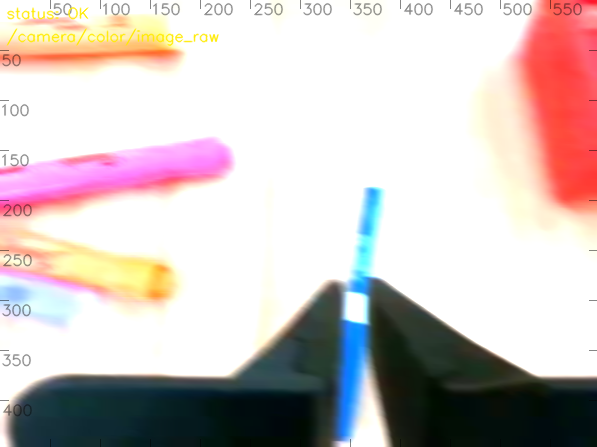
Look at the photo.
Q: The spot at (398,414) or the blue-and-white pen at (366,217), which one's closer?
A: The spot at (398,414)
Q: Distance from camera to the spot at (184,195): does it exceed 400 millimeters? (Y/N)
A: N
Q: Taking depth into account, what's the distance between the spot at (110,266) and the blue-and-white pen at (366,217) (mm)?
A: 109 millimeters
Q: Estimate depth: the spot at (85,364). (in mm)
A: 172 millimeters
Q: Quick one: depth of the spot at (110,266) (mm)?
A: 165 millimeters
